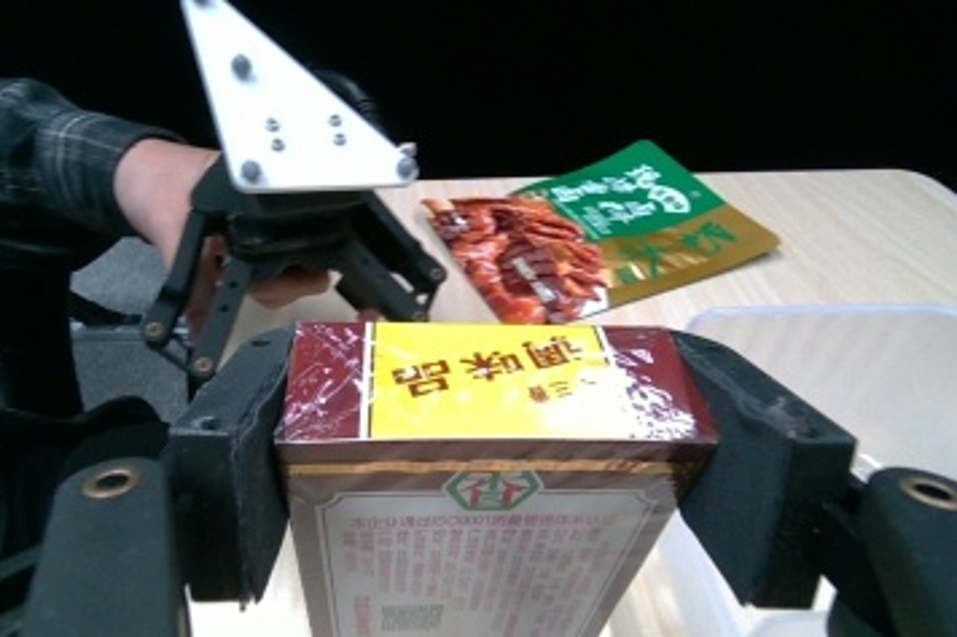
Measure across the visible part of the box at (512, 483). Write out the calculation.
True span ≈ 5.7 cm
Edge pixels: (288, 483), (686, 483)
Span in the image = 686 − 288 = 398 px
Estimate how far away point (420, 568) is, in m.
0.092
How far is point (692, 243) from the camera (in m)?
0.435
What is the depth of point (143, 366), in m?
1.196
